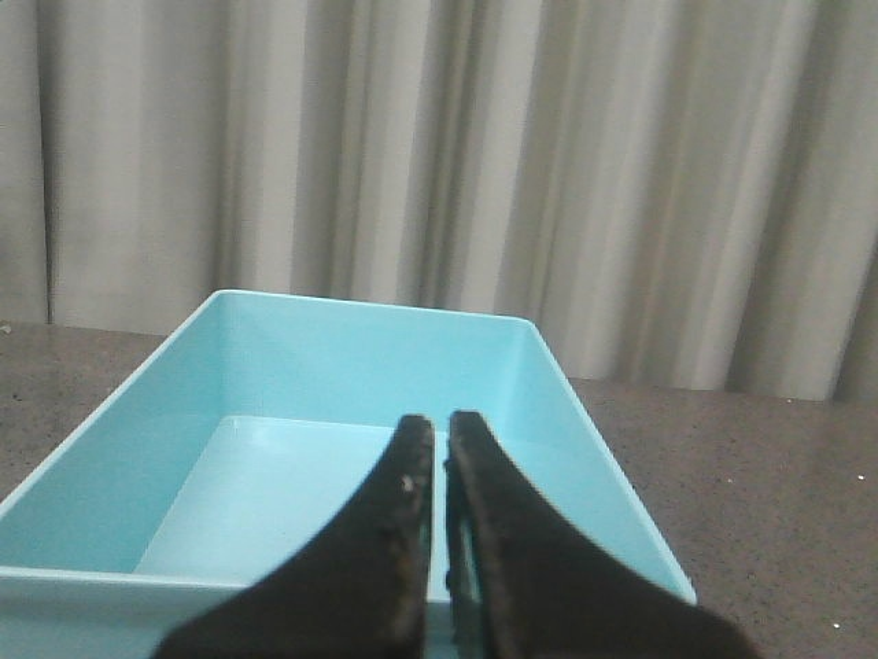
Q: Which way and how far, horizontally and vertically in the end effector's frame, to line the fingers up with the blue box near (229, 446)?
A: 5.6 inches to the left, then 7.5 inches down
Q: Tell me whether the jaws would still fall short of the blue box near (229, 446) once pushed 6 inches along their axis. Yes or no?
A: yes
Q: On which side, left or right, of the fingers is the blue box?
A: left
